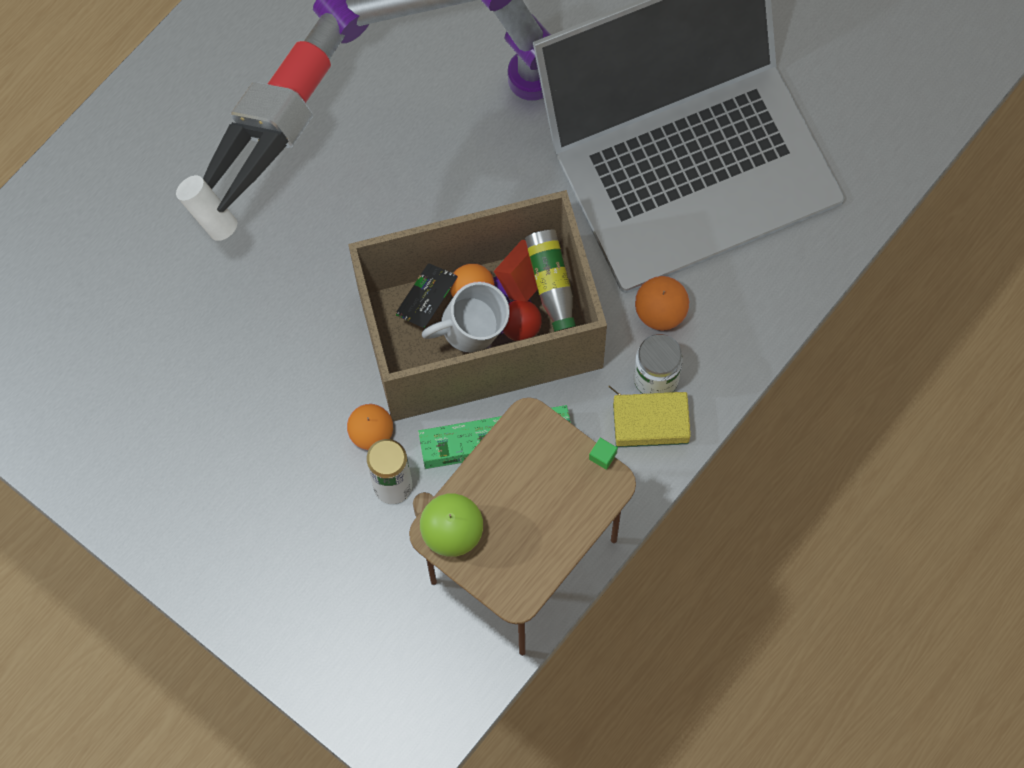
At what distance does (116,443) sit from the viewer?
2986 millimetres

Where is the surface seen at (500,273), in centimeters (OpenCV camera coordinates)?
(-1.5, -14.8, 293.5)

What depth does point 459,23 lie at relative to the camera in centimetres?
318.8

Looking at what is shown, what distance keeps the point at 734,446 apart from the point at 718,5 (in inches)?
37.99

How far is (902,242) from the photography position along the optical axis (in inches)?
151.94

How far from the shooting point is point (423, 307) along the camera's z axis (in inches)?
115.21

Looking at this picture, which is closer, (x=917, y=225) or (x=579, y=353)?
(x=579, y=353)

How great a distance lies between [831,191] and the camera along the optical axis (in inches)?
121.36

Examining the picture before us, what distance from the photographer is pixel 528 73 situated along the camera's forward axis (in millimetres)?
3095

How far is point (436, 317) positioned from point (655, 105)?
440mm

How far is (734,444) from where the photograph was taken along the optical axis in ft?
12.278

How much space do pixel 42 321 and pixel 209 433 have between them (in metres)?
0.291

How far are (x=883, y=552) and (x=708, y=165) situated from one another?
90.0 cm

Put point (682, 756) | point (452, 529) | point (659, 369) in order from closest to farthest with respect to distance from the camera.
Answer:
1. point (452, 529)
2. point (659, 369)
3. point (682, 756)

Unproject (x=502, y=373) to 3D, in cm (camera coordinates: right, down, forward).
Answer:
(-1.3, -1.4, 292.3)

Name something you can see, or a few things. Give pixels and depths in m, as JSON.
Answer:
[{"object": "cylinder", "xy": [206, 208], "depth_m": 2.746}, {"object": "laptop", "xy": [679, 133], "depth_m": 3.114}]

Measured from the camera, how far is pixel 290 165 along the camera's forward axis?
10.229ft

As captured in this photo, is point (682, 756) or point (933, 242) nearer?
point (682, 756)
